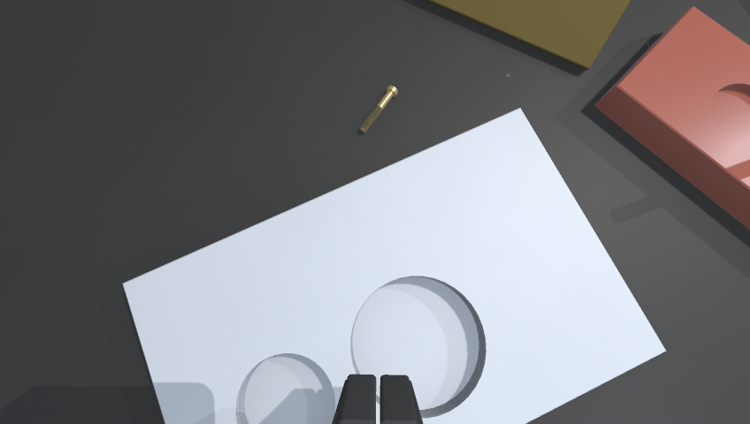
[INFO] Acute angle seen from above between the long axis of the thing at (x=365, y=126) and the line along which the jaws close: 56°
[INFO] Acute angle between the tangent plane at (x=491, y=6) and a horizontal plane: 33°
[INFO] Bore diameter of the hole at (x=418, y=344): 5 centimeters
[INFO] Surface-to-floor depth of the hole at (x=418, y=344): 1 centimeter
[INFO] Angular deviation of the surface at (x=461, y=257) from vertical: 90°
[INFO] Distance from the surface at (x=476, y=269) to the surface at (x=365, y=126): 7 centimeters
